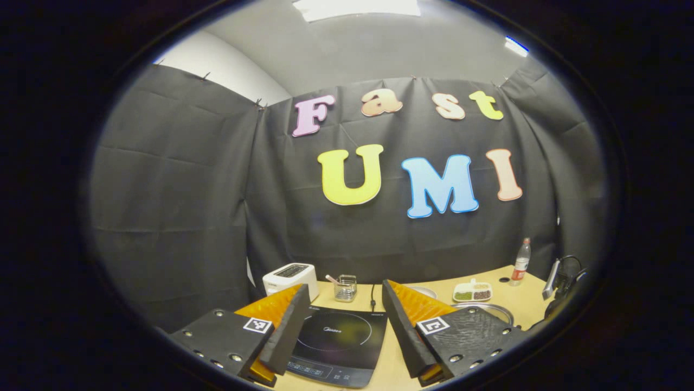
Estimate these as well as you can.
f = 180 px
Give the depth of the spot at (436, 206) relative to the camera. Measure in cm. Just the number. 77
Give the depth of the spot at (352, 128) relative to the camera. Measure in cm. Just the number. 96
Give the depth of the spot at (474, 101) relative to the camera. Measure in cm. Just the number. 78
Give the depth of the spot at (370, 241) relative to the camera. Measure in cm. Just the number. 83
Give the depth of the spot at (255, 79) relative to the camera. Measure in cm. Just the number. 155
